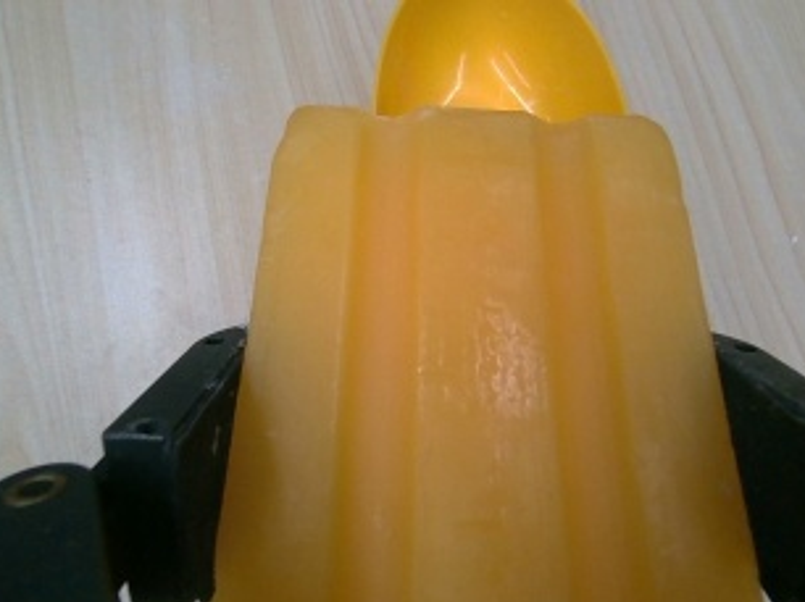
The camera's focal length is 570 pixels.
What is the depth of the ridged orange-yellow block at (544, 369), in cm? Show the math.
Real span ≈ 6.4 cm
Edge pixels: (245, 369), (714, 369)
Span in the image = 714 − 245 = 469 px
Distance = focal length × real span / span in the image = 570 × 6.4 / 469 = 7.8 cm
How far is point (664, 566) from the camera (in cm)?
6.9
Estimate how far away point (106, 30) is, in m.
0.23
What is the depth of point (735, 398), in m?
0.08
